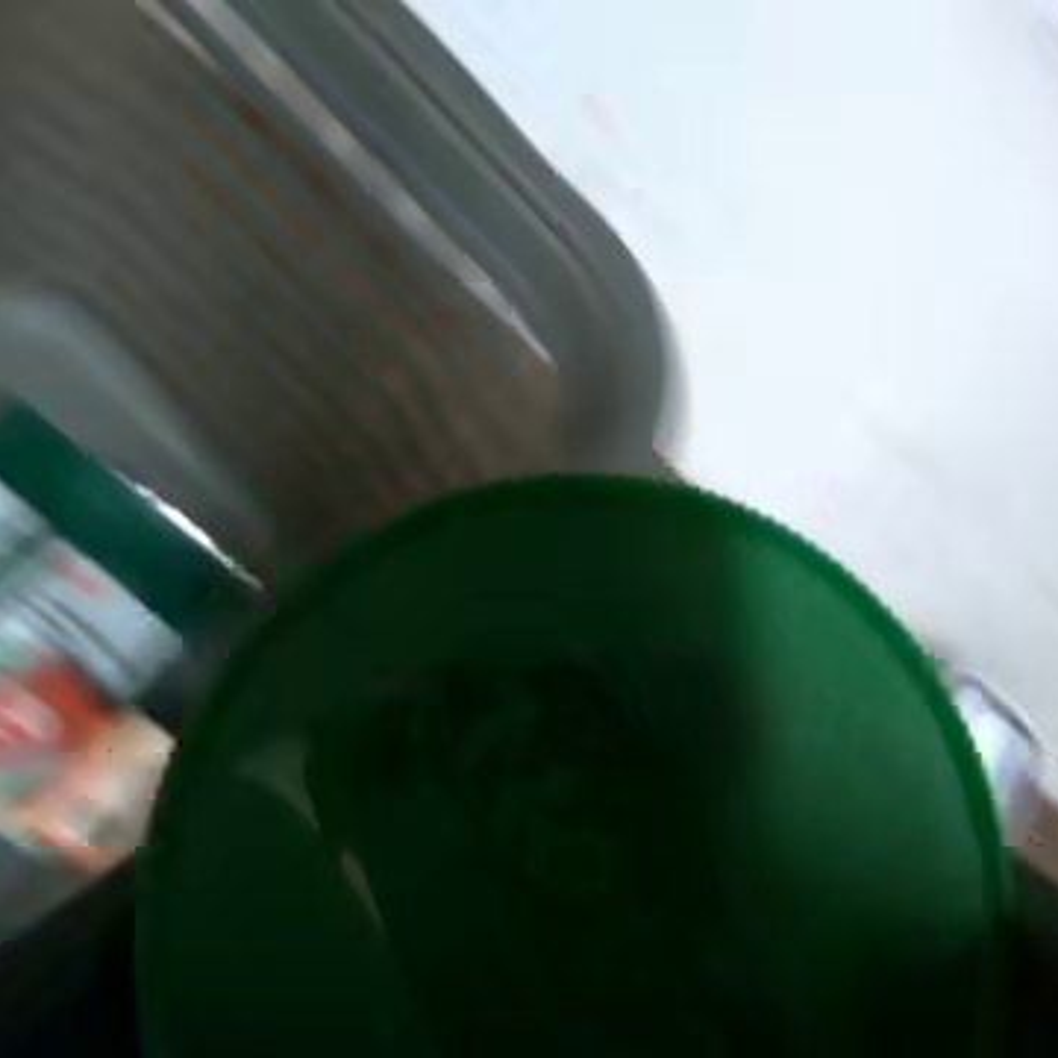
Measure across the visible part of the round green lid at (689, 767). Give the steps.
Real size ≈ 6.2 cm
Edge pixels: (171, 767), (983, 767)
Size in pixels = 983 − 171 = 812 px
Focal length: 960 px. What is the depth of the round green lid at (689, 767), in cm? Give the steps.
Distance = focal length × real size / size in pixels = 960 × 6.2 / 812 = 7.3 cm
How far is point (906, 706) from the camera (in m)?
0.07
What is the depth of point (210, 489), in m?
0.47
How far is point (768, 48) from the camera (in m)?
0.47
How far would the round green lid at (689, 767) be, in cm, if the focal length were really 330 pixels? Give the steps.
Distance = focal length × real size / size in pixels = 330 × 6.2 / 812 = 2.5 cm
